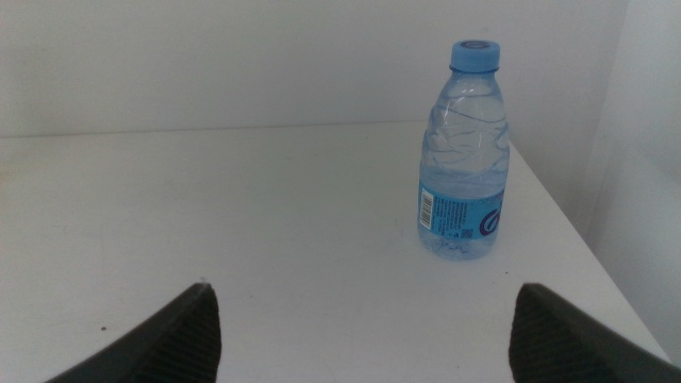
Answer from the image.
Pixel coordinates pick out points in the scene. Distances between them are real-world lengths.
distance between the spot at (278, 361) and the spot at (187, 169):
301 millimetres
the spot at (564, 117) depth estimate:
642 millimetres
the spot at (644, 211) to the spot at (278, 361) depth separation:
225 millimetres
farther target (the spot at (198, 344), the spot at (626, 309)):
the spot at (626, 309)
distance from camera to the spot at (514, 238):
420 millimetres
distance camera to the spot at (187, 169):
548 millimetres
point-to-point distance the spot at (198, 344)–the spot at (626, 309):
342 millimetres
